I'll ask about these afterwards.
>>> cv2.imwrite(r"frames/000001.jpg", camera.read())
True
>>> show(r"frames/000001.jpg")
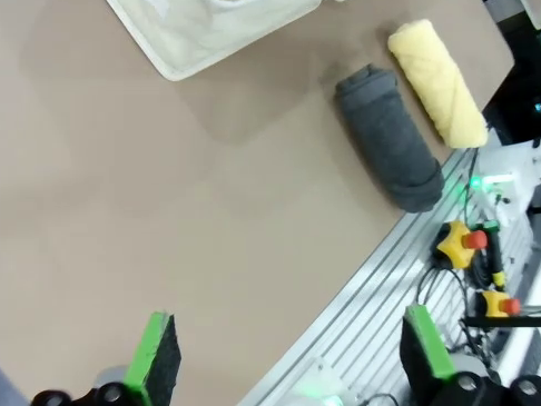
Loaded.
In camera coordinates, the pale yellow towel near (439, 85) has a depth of 0.576 m.
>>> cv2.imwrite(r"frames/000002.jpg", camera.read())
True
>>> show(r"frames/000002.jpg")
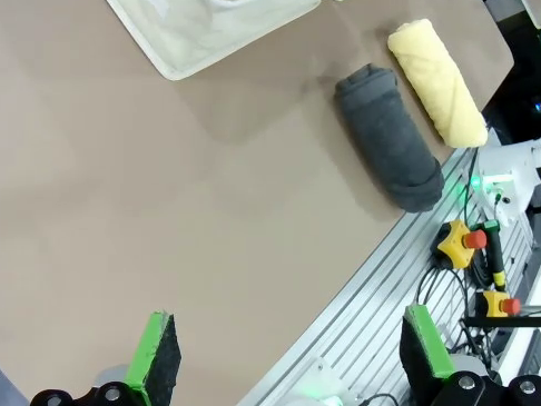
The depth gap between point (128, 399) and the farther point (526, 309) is 0.805 m.
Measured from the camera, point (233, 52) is 0.453 m away.
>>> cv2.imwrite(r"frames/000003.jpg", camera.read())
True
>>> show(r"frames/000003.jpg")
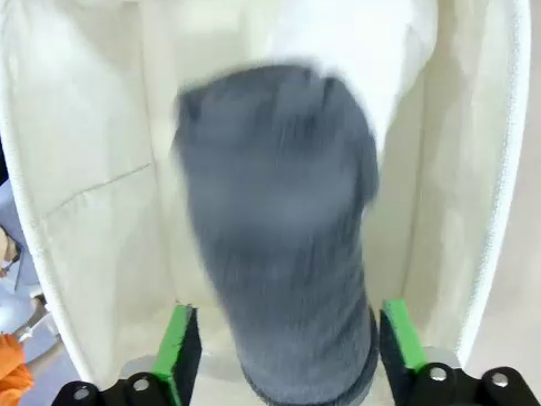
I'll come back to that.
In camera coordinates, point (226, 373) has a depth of 0.276 m.
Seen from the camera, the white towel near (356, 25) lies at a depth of 0.148 m.
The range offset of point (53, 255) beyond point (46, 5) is 0.034 m.
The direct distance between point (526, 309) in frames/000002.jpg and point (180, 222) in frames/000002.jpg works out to 0.952 m.
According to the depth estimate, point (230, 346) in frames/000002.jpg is 0.406 m from the camera.
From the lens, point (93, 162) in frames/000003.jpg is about 0.229 m away.
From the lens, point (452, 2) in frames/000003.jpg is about 0.174 m away.
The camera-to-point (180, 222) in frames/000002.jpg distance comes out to 0.400 m.
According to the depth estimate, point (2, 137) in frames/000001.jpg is 0.319 m from the camera.
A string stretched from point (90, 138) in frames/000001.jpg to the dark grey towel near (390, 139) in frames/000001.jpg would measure 0.348 m.
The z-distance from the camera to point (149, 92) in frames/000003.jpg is 0.275 m.
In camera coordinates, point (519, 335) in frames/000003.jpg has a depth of 0.314 m.
